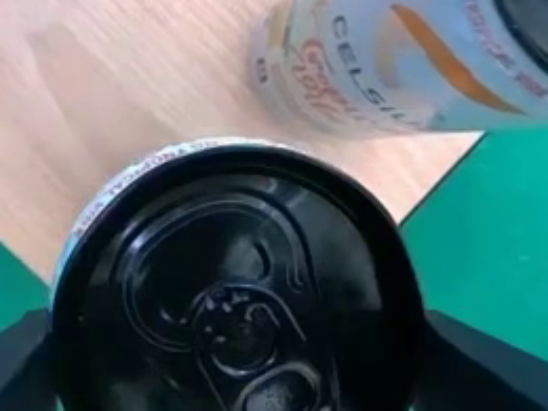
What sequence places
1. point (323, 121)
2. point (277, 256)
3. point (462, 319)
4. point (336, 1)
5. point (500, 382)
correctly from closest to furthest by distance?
point (500, 382) < point (277, 256) < point (336, 1) < point (323, 121) < point (462, 319)

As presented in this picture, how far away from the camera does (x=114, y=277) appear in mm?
100

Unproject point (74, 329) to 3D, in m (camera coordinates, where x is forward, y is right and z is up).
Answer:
(0.099, -0.030, -0.018)

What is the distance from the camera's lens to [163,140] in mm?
248

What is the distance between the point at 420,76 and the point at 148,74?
0.437ft

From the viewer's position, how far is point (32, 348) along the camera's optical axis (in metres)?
0.09

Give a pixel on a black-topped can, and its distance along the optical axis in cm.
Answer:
(235, 327), 10.0 cm

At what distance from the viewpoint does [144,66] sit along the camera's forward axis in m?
0.24

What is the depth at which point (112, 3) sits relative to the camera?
0.789 feet

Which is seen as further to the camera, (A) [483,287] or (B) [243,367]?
(A) [483,287]

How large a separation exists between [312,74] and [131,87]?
85mm

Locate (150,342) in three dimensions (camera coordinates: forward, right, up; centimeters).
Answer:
(10.0, -1.8, -2.0)

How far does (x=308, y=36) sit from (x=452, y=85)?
5.9 cm

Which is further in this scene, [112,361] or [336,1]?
[336,1]

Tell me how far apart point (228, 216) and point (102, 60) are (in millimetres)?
158

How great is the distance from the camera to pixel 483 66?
4.64 inches

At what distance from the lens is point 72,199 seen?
0.791 feet

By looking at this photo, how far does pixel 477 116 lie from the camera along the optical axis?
13.8 cm
